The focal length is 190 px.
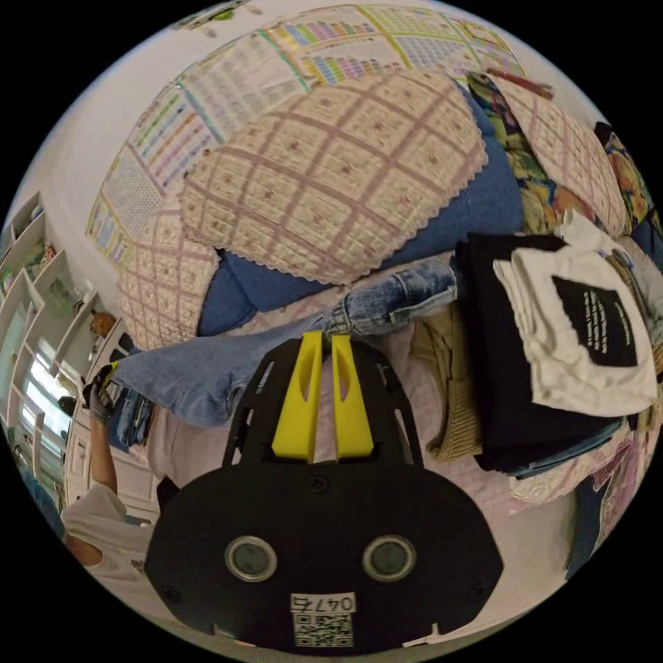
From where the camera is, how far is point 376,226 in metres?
0.576

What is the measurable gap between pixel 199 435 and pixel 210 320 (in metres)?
0.596

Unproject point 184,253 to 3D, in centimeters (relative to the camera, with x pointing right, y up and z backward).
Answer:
(-75.9, 41.3, -75.7)

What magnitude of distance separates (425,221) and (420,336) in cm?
39.2

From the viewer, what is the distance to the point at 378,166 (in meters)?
0.479

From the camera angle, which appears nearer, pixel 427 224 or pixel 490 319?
pixel 490 319

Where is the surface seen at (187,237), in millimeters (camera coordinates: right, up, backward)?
(-726, 486, -725)

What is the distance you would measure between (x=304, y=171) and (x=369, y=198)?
0.246 metres

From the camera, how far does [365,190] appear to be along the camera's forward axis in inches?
20.69

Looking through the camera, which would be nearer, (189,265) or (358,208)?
(358,208)

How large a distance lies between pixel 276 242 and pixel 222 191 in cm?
35.3

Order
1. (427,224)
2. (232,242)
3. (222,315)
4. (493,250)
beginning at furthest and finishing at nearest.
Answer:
(222,315) > (232,242) > (427,224) > (493,250)

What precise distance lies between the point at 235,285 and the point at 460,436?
104.9 cm

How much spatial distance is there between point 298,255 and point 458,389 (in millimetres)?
647

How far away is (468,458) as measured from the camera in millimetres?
308

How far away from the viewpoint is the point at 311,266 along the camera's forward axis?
27.01 inches

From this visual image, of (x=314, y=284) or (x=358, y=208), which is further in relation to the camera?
(x=314, y=284)

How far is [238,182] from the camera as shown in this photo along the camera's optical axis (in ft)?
1.836

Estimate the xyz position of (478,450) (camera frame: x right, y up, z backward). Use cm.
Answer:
(28.6, -22.7, -28.0)

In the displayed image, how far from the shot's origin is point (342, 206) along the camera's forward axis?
22.11 inches

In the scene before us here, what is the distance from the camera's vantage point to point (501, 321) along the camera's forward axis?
0.258m

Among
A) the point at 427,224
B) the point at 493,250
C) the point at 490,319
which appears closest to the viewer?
the point at 490,319

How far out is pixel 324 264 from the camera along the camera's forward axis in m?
0.677
